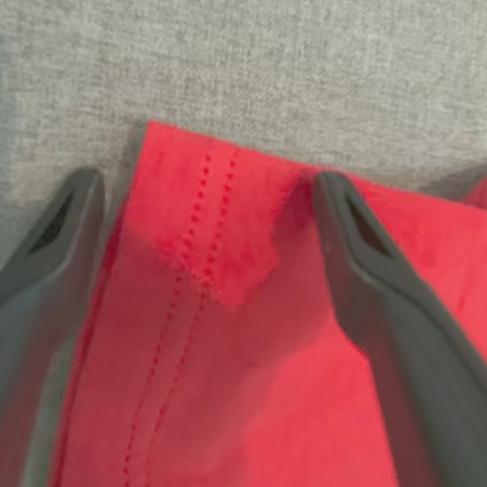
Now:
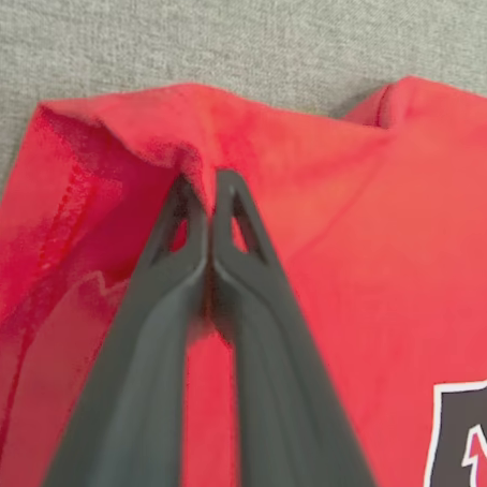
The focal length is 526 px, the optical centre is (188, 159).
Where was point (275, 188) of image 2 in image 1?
hidden
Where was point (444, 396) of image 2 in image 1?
out of view
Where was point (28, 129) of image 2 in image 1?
moved
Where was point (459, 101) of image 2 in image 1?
out of view
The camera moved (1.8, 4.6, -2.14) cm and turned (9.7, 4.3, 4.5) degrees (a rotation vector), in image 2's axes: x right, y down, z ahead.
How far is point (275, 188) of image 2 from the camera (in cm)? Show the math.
In image 1: hidden, so can't triangulate
Estimated depth ≈ 14.5 cm
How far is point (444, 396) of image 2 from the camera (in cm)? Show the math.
In image 1: out of view, so can't triangulate
Estimated depth ≈ 17.8 cm
